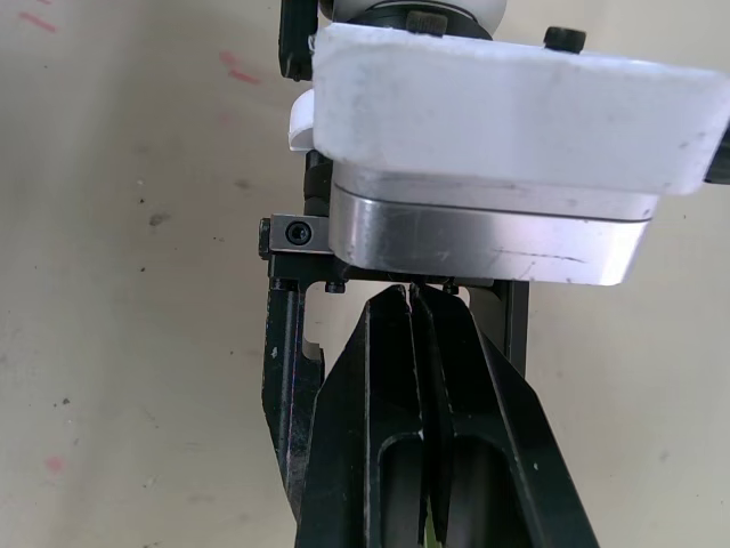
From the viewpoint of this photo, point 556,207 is 61 mm away.
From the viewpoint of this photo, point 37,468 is 165 mm away.
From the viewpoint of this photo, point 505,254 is 63 mm away.
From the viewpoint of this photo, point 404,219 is 61 mm away.
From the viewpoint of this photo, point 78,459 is 167 mm away.
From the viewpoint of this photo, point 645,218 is 66 mm away.
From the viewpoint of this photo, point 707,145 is 57 mm away.
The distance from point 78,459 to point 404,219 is 174 mm.
